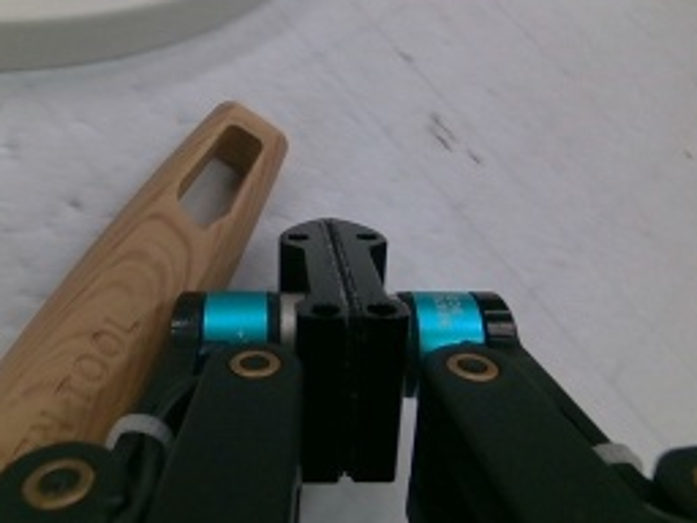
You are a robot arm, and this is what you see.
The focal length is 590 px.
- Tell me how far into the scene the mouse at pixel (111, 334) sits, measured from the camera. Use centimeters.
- I can't answer that: there isn't a mouse in the photo.
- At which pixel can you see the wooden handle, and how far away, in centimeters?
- (115, 314), 7.6cm
